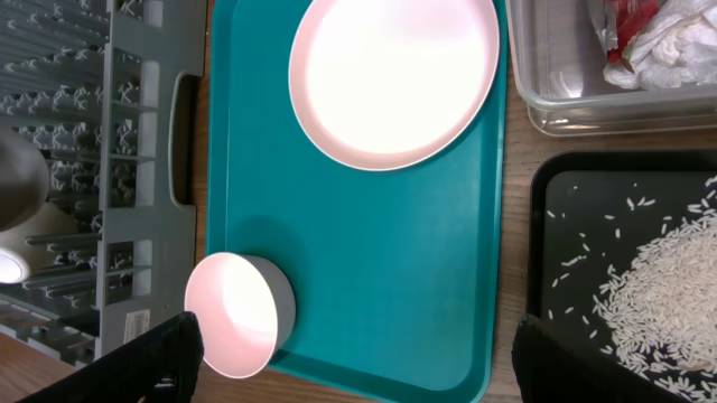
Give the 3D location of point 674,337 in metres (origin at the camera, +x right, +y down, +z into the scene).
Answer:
(0.209, 0.090, 0.235)

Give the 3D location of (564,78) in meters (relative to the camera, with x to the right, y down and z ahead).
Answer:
(0.153, -0.089, 0.264)

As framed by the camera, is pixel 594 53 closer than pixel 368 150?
Yes

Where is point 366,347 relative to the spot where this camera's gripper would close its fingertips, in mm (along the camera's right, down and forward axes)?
(11, 102, 240)

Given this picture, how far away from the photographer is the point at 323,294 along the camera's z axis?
355mm

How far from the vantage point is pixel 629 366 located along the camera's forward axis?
0.247m

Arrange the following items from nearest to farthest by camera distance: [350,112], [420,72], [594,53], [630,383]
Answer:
[630,383], [594,53], [420,72], [350,112]

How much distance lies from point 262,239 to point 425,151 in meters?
0.198

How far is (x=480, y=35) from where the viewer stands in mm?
282

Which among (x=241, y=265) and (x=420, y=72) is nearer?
(x=420, y=72)

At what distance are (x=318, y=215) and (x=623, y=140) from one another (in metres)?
0.252

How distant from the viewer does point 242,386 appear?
40.6 centimetres

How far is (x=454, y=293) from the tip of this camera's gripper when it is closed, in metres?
0.225

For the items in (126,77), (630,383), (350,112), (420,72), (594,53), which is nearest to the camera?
(630,383)

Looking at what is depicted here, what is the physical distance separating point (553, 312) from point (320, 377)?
21.3cm

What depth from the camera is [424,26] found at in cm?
30.4

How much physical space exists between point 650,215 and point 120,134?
455 mm

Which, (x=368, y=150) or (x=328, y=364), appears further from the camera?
(x=328, y=364)

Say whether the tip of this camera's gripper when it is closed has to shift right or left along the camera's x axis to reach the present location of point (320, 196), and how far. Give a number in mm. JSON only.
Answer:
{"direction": "left", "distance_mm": 33}

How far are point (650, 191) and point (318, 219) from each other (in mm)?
262

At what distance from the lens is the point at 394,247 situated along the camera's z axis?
323mm

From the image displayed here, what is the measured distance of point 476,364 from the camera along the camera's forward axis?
0.290 meters

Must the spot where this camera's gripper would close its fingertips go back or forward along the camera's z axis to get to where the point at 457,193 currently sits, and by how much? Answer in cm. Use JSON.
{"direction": "forward", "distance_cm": 20.4}

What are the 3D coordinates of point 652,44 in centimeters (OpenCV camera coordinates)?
(16.1, -8.4, 19.4)

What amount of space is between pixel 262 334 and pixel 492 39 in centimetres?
35.0

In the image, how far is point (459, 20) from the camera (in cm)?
29.0

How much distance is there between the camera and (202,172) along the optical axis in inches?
16.85
